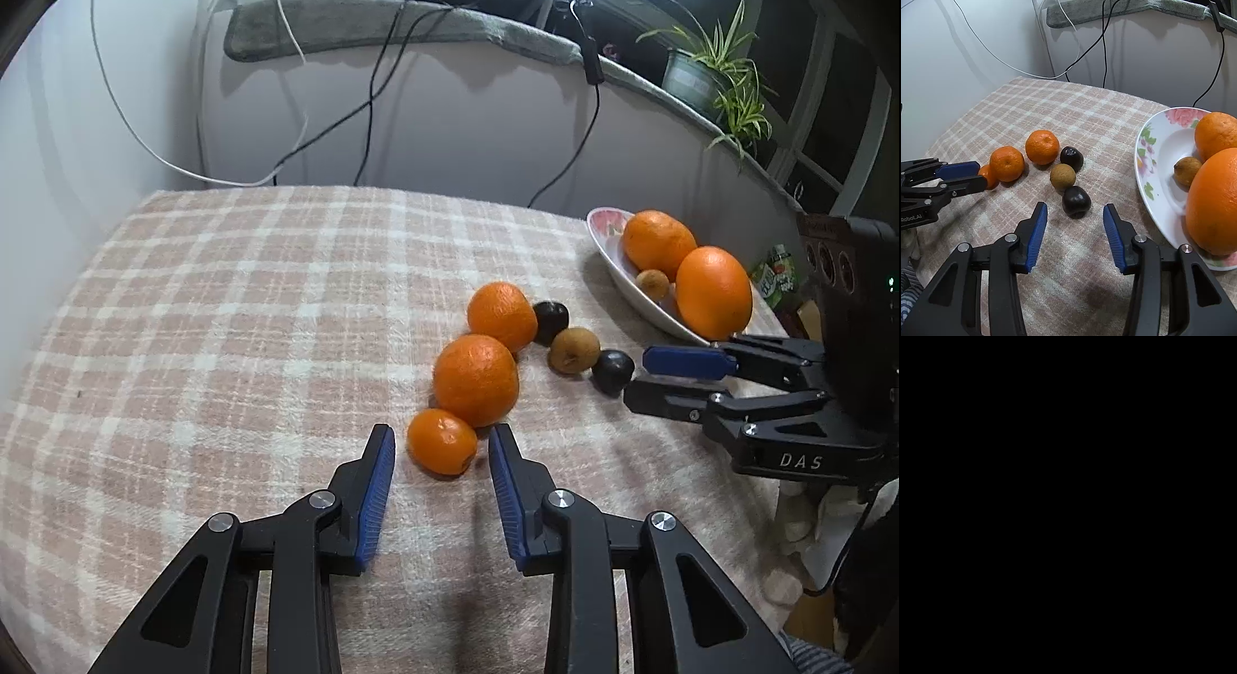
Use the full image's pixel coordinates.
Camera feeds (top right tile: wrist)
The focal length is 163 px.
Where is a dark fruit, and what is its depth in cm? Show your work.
Pixel: (1075, 202)
Edge pixels: (1064, 211), (1086, 193)
Apparent size = sqrt((1086 - 1064)^2 + (211 - 193)^2) = 28 px
Actual size ≈ 2.3 cm
Depth = focal length * actual size / apparent size = 163 * 2.3 / 28 = 13.4 cm
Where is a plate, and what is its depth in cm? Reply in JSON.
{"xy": [1154, 158], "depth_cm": 12.9}
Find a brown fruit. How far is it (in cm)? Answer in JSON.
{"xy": [1062, 176], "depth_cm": 13.7}
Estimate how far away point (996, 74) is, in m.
0.35
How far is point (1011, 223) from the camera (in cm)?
13.8
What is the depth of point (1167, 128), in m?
0.14
